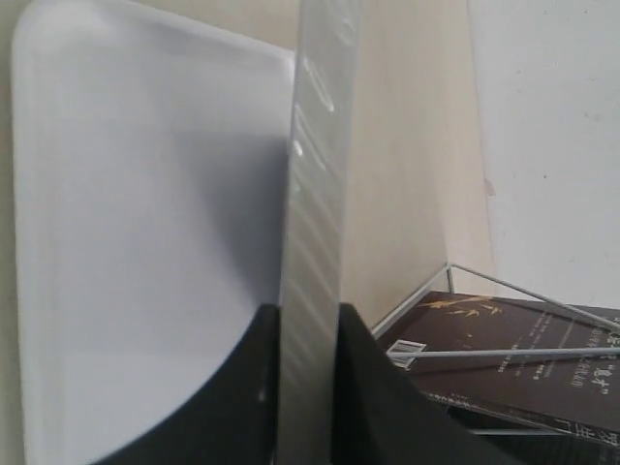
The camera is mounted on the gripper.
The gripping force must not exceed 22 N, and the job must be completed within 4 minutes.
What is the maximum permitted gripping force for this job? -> 22 N
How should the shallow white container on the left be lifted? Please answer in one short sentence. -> It should be grasped securely by its rim and kept level while being raised.
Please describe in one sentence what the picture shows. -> A close view from above shows a pale grey strip and a black shape in the foreground, with a white tray on a light surface to the left and a dark printed item among metal wires at the lower right.
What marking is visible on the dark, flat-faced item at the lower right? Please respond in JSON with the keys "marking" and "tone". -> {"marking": "printed text", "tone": "light"}
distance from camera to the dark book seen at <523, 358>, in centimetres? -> 33 centimeters.
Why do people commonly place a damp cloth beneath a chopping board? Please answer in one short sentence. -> The damp cloth prevents the board from sliding during cutting.
